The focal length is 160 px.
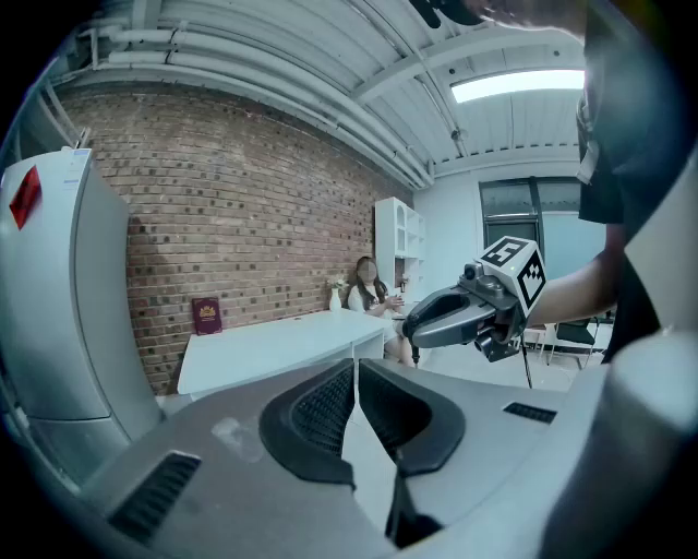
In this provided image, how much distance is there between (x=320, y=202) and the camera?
4.841 feet

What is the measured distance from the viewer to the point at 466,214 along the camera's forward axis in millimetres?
2563

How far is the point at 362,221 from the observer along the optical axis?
193.5 centimetres

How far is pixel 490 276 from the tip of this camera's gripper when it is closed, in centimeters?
19.2

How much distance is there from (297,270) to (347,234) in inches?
28.16

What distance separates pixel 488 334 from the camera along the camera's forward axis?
183 mm

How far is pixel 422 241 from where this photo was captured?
2645mm

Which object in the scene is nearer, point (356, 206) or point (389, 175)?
point (356, 206)

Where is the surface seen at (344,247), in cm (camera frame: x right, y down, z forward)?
(-11.0, -33.3, 171.1)

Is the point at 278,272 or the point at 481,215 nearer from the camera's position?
the point at 278,272

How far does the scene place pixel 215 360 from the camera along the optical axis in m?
0.556

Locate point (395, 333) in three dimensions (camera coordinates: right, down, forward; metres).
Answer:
(0.343, 0.460, 1.332)

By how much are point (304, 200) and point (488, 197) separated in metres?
3.169

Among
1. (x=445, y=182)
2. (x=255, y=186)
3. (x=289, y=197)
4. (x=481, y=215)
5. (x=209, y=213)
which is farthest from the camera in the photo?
(x=445, y=182)

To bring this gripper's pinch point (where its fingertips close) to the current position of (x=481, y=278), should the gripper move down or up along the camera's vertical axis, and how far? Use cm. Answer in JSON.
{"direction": "up", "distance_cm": 5.3}

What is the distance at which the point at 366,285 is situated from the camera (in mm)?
1665

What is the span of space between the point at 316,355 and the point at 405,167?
8.920 feet

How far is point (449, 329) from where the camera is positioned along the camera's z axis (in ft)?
0.548

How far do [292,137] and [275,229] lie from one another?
945mm

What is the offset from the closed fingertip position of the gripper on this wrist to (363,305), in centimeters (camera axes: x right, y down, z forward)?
(7.9, 19.6, 144.8)

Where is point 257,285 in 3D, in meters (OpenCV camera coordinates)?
(-0.692, 0.047, 1.083)

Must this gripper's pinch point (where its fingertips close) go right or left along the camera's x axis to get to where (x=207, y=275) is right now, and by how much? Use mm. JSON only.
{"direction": "left", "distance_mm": 926}

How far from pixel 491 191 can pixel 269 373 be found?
3894mm

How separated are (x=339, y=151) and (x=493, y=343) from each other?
2196 millimetres

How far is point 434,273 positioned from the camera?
289.0cm

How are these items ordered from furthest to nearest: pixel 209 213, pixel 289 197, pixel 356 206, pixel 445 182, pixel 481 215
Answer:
pixel 445 182, pixel 481 215, pixel 356 206, pixel 289 197, pixel 209 213

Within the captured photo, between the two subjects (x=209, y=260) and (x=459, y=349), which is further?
(x=459, y=349)
